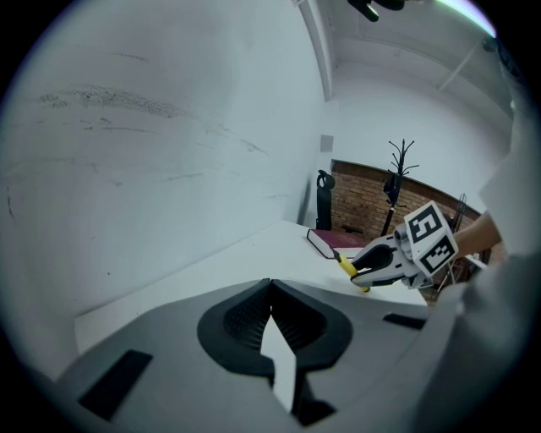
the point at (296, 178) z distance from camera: 80.6 centimeters
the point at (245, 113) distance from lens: 27.2 centimeters
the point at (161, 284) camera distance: 17.7 centimeters
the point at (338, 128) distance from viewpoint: 138.8 centimeters
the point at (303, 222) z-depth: 163.3 centimeters
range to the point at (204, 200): 25.1 centimeters
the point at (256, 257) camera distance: 33.8 centimeters
